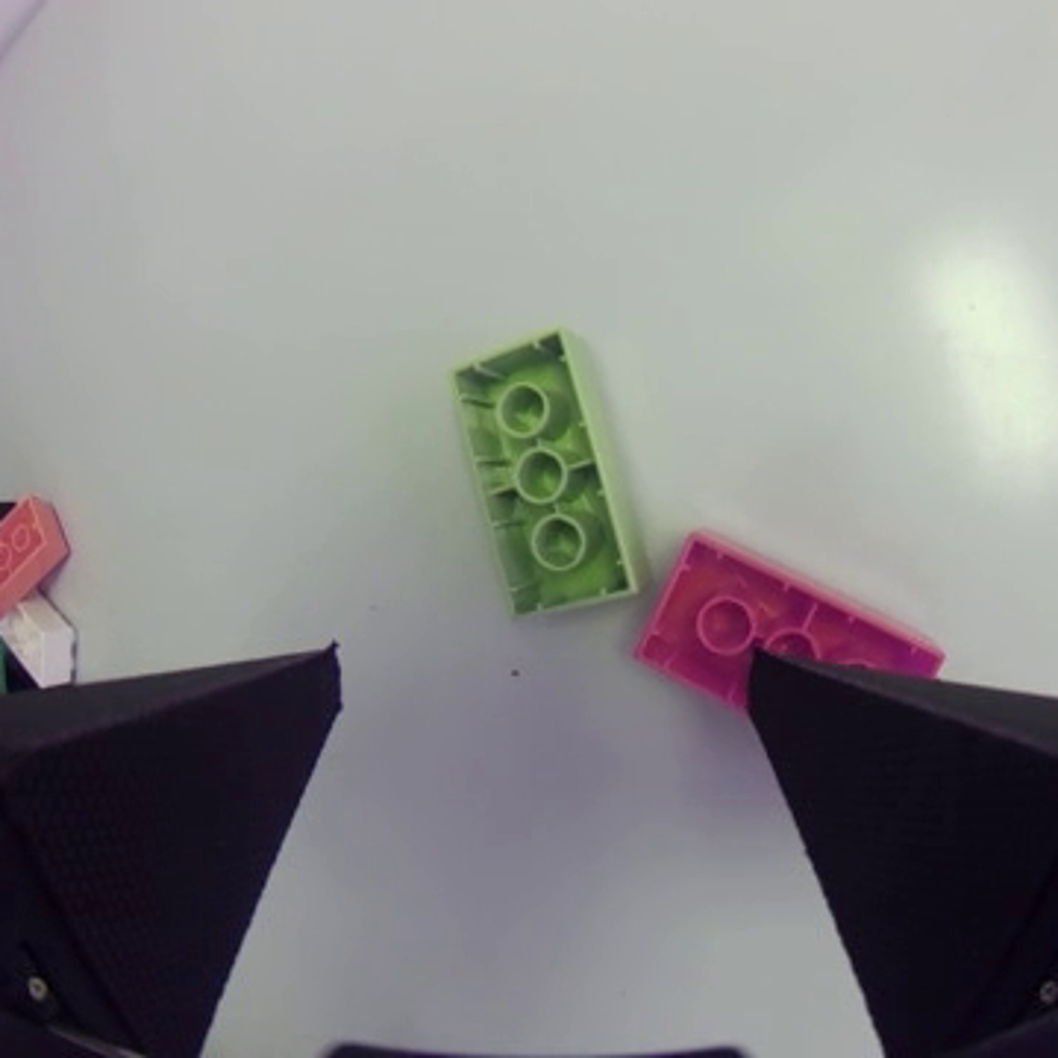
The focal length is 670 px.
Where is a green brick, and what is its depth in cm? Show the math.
Position in the image: (568, 556)
Edges: (508, 352), (581, 603)
Apparent size = √((581 - 508)² + (603 - 352)²) = 261 px
Actual size ≈ 6.3 cm
Depth = focal length × actual size / apparent size = 670 × 6.3 / 261 = 16.2 cm
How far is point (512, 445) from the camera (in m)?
0.161
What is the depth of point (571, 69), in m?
0.171
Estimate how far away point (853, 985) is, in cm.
14.4
